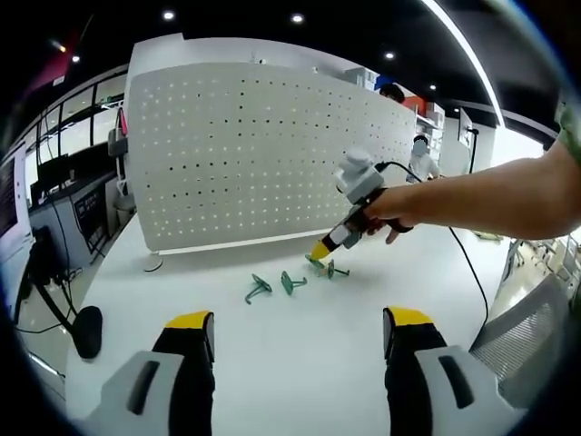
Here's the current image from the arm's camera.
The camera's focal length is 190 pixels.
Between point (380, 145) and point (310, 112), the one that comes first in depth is point (310, 112).
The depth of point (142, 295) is 23.4 cm.
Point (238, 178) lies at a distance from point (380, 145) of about 36.4 cm.
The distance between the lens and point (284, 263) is 36.3 cm.
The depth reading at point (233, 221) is 37.8 cm.
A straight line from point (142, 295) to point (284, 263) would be 27.7 cm long.
